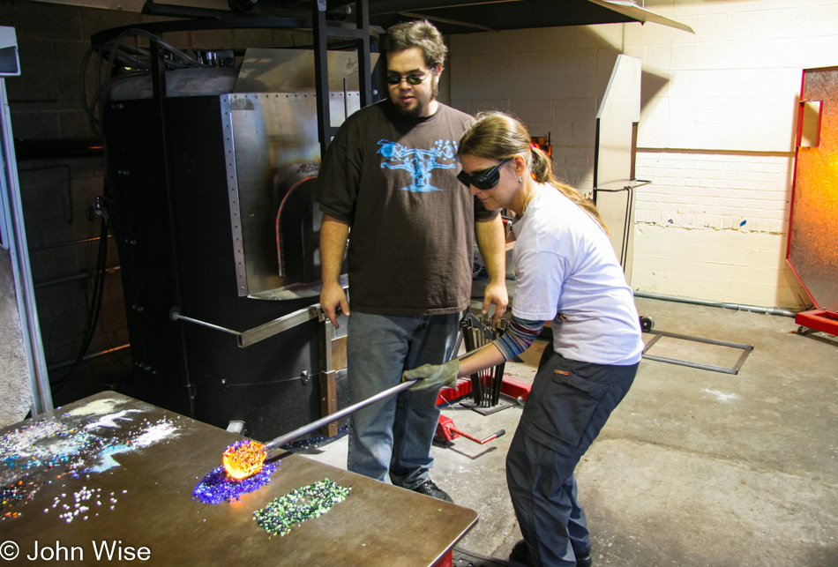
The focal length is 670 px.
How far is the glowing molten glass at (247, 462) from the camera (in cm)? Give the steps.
Endpoints: (221, 458), (266, 458)
Physical size ≈ 10.7 cm
Apparent size = 266 − 221 = 45 px
Distance from the camera = focal length × physical size ÷ apparent size = 670 × 10.7 ÷ 45 = 159.3 cm
